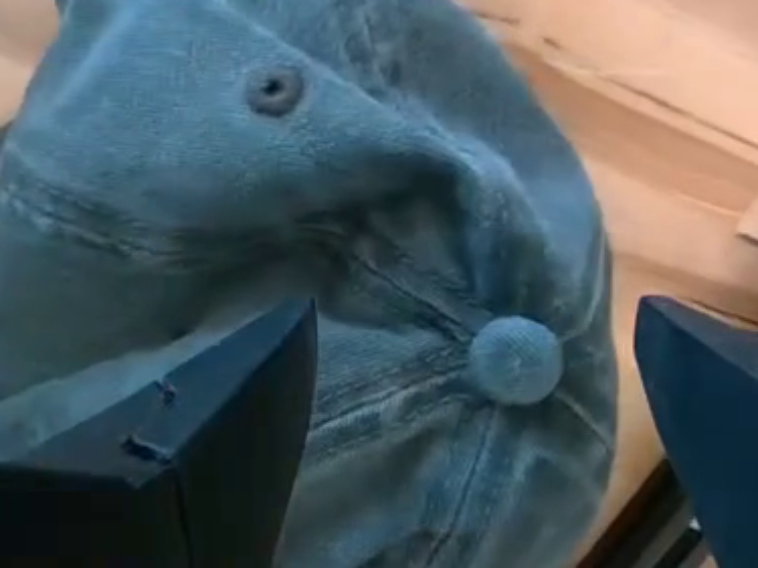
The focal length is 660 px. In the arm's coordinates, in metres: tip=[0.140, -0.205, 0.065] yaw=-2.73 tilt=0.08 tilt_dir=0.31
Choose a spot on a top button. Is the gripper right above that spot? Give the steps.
Top button: at (516, 358)
Spot straight below the gripper: (489, 261)
Gap right in the picture ≈ 0.006 m
Gap up in the picture ≈ -0.018 m
Picture right, in the arm's axes = (cos(yaw), sin(yaw)) = (cos(-2.73), sin(-2.73)) = (-0.916, -0.400)
Picture up, in the arm's axes = (-sin(yaw), cos(yaw)) = (0.400, -0.916)
Move = gap right * picture right + gap up * picture up = 0.006 * (-0.916, -0.400) + (-0.018) * (0.400, -0.916) = (-0.013, 0.014) m
Goal = tip + move = (0.140, -0.205) + (-0.013, 0.014) = (0.127, -0.191) m
Distance to move = sqrt((-0.013)^2 + 0.014^2) = 0.019 m
Lined up (within 0.02 m)? 0.019 < 0.02, so yes
